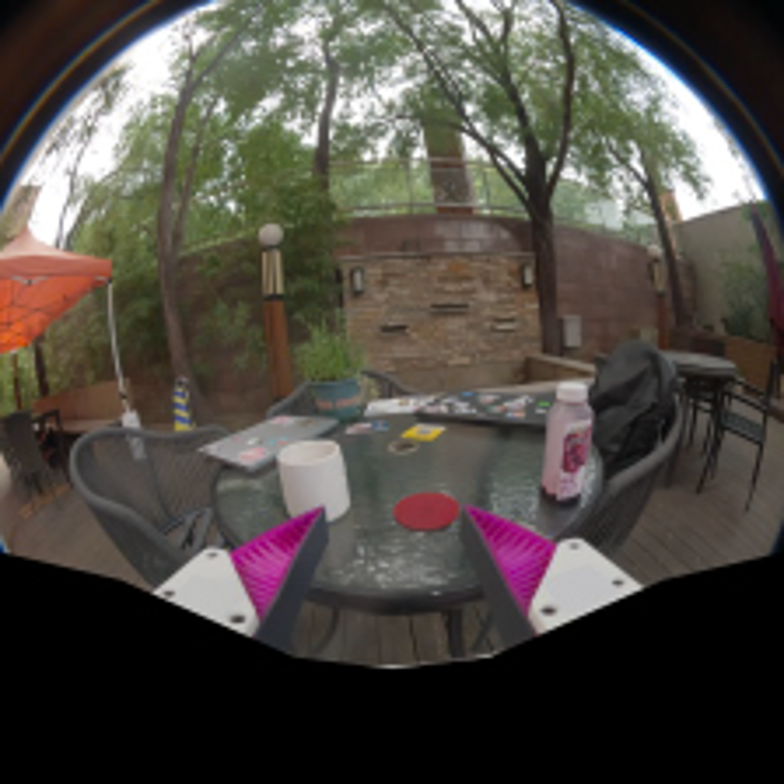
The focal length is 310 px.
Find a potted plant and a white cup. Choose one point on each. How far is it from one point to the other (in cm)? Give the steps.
Potted plant: pixel (327, 362), depth ≈ 83.3 cm
White cup: pixel (313, 474), depth ≈ 36.4 cm
Offset in the image plane ≈ 20.1 cm
Depth offset = 83.3 - 36.4 = 46.9 cm
Total distance = √(offset in the image plane² + depth offset²) = √(20.1² + 46.9²) = 51.0 cm
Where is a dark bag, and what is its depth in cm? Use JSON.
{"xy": [631, 397], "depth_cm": 60.8}
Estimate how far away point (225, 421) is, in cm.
315.0
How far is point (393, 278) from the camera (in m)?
3.384
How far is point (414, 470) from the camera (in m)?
0.523
